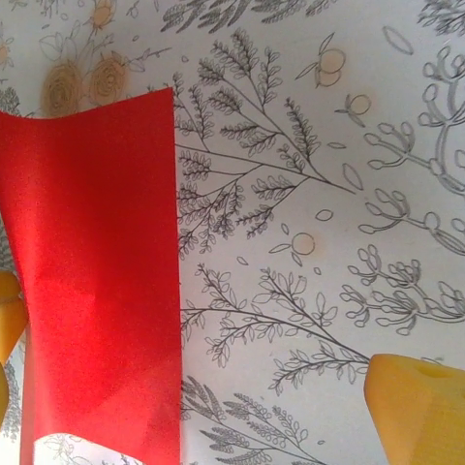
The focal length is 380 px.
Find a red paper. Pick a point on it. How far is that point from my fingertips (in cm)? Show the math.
Where the fingertips would meet: pixel (186, 376), depth ~ 9.3 cm
Red paper: pixel (83, 181), depth ~ 21.0 cm
Ahead = object depth - fingertip depth = 21.0 - 9.3 = 11.7 cm
Right of the fingertips ~ -5.6 cm
Down from the fingertips ~ -6.4 cm
Distance = sqrt(ahead**2 + right**2 + down**2) = sqrt(11.7**2 + (-5.6)**2 + (-6.4)**2) = 14.5 cm
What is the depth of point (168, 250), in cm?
18.8
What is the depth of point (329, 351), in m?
0.15
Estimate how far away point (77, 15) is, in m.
0.22
